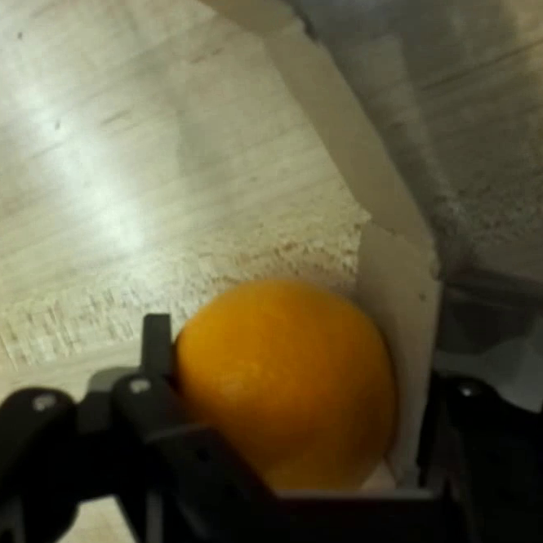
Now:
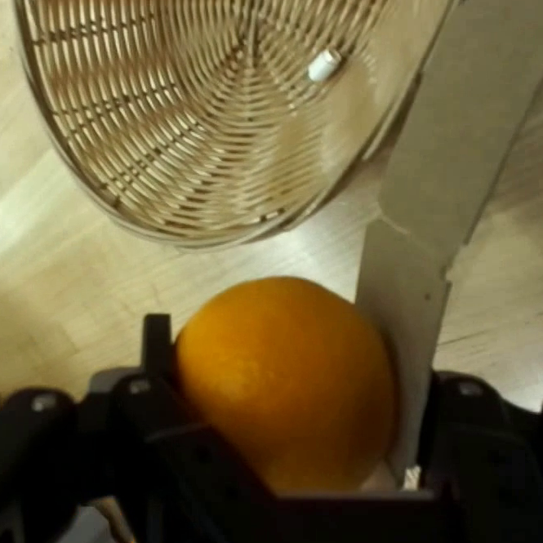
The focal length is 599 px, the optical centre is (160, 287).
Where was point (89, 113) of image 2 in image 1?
out of view
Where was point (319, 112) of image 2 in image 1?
out of view
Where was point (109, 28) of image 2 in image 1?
out of view
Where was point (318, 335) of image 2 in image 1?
moved
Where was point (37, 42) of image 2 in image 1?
out of view
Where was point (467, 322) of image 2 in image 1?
out of view
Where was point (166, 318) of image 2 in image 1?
on the gripper
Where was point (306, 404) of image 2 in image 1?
moved
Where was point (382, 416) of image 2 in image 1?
on the gripper
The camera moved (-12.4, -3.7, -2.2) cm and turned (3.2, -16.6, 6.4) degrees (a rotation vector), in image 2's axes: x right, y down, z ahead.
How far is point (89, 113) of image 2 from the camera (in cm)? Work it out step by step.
Match in image 1: out of view, so can't triangulate
Depth ≈ 25.3 cm
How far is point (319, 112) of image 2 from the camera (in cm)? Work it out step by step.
Match in image 1: out of view, so can't triangulate
Depth ≈ 22.5 cm
